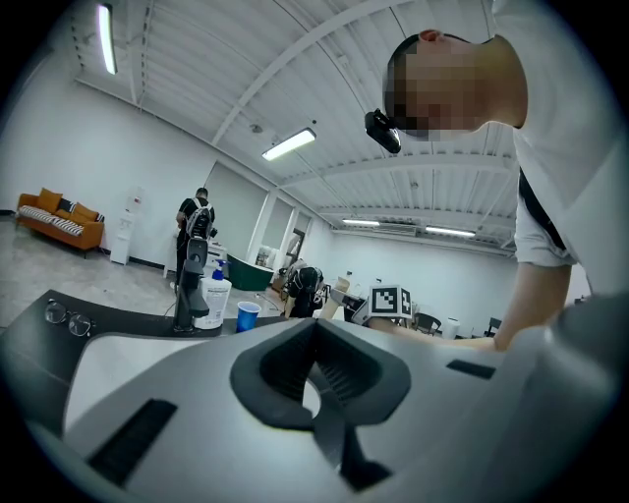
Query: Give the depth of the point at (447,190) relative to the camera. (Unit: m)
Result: about 2.066 m
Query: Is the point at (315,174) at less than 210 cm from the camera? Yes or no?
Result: no
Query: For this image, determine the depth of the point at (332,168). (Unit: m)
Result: about 2.692 m
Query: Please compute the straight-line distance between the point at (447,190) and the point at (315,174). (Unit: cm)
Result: about 254.0 cm
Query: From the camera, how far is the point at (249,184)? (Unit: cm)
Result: about 343.9 cm
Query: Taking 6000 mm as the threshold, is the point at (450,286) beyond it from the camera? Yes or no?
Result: no
